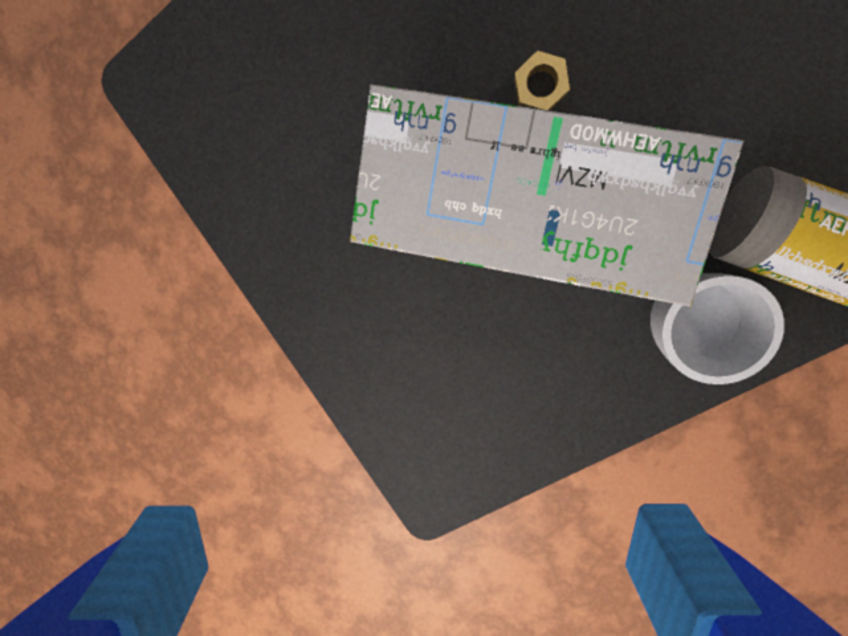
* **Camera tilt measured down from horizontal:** 75°
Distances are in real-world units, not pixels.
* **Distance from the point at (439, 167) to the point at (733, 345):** 19.4 centimeters
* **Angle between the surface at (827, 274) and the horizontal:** 40°
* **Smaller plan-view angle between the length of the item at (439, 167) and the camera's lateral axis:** 10°
